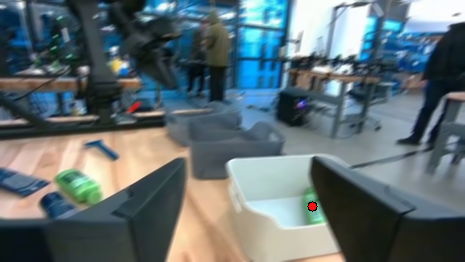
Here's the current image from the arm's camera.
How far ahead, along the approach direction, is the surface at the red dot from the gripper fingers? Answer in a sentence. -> Looking down the gripper's axis, the fingertips are behind the surface at the red dot by 19.8 centimeters.
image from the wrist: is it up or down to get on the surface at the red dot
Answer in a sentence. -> For the fingers to point right at the surface at the red dot, the wrist-cam view says move down.
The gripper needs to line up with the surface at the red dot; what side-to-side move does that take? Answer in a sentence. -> Relative to the jaws, the side-to-side position of the surface at the red dot is 11.0 centimeters right.
